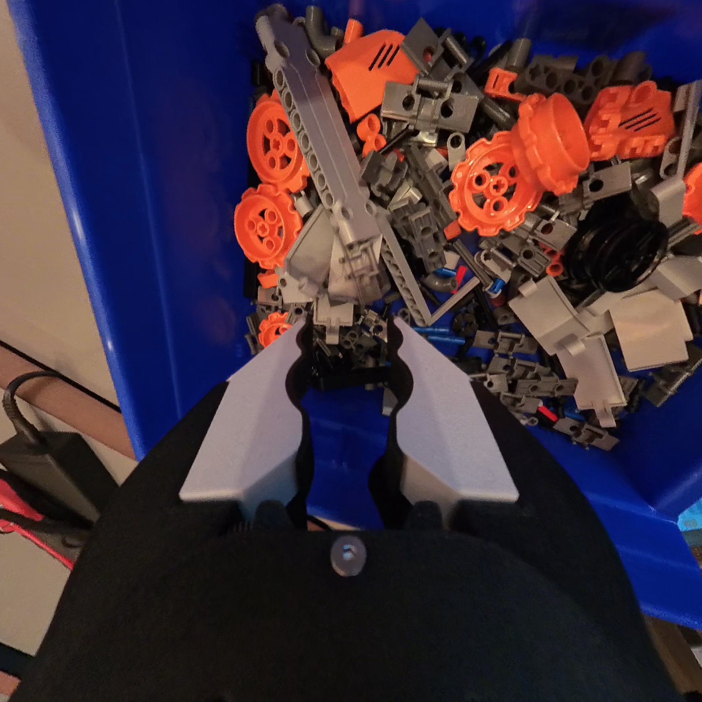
1. Could you tell me how far apart pixel (147, 113) and pixel (675, 603) really are? Give it in centimetres. Just the number.
29.5
2. What distance is pixel (118, 388) from the camera at? Give it in centimetres. Just the number.
12.3
3. I'm trying to figure out if pixel (675, 603) or pixel (147, 113) is closer to the camera. Which?
pixel (147, 113)
4. Find the real distance, not the image one, between pixel (667, 349) and pixel (77, 340). Give it in centimetres. Just the number.
41.5
5. Distance of pixel (517, 49) relative to pixel (40, 365)? Give it in centimetres. Just the number.
41.6
